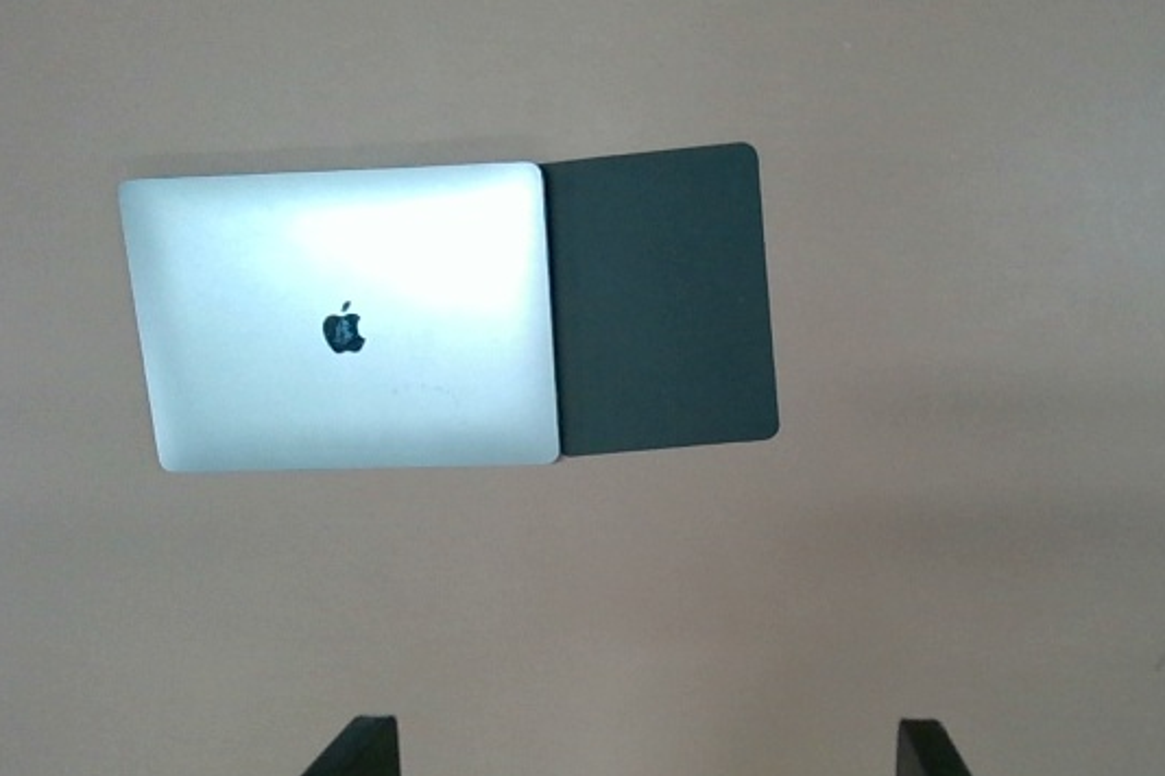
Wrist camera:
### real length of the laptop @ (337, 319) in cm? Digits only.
30.2

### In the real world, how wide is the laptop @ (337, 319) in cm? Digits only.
20.9

